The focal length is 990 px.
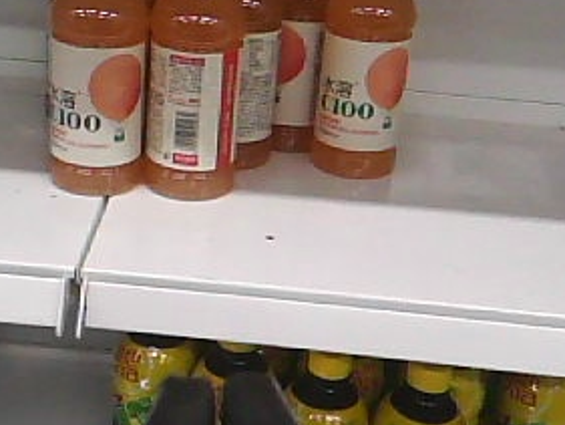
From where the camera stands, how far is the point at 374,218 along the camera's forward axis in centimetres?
68.5

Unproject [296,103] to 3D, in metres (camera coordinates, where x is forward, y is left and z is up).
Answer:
(0.763, -0.010, 0.083)

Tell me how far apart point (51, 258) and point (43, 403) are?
0.396 m

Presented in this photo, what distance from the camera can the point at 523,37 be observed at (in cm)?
86.7

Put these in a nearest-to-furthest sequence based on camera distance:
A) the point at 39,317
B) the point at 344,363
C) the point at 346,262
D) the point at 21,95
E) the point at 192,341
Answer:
the point at 39,317, the point at 346,262, the point at 344,363, the point at 192,341, the point at 21,95

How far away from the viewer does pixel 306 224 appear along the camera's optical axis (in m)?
0.664

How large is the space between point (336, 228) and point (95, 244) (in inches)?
6.36

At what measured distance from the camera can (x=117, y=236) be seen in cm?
62.3

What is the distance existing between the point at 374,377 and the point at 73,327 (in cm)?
24.2

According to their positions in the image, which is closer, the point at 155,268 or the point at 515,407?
the point at 155,268

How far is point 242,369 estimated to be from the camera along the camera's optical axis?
2.364 feet

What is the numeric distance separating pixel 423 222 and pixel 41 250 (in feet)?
0.847

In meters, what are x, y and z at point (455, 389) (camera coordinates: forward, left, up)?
(0.725, -0.123, -0.127)

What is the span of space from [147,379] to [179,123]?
208mm

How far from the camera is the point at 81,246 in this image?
0.609 m

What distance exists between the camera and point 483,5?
856mm

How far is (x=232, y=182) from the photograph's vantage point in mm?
705

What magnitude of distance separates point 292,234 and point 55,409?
1.316ft

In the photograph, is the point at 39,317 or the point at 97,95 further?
the point at 97,95

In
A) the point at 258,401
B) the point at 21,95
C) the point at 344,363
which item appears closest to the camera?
the point at 258,401

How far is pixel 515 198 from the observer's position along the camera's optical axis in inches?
29.14

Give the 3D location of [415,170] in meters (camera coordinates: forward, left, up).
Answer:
(0.769, -0.100, 0.032)

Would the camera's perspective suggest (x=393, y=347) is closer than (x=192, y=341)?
Yes
